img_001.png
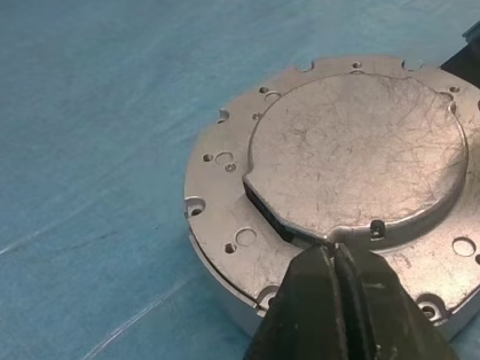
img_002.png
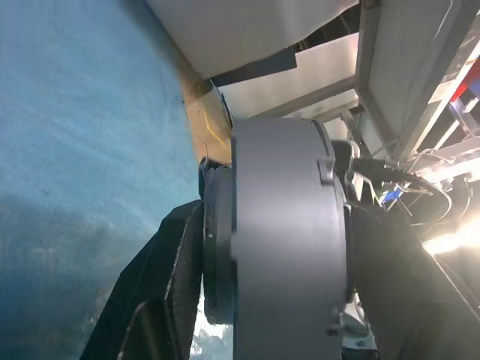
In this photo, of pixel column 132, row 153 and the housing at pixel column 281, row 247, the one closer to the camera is the housing at pixel column 281, row 247.
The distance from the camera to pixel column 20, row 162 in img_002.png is 155 mm.
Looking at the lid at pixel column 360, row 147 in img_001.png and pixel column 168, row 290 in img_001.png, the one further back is pixel column 168, row 290 in img_001.png.
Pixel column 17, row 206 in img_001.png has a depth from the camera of 182 mm.
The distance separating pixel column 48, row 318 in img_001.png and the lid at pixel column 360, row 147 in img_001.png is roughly 108 mm.
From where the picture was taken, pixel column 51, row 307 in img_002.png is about 141 mm away.
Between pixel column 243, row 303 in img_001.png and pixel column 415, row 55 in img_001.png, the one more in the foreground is pixel column 243, row 303 in img_001.png.
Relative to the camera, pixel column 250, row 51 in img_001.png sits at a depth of 246 mm.
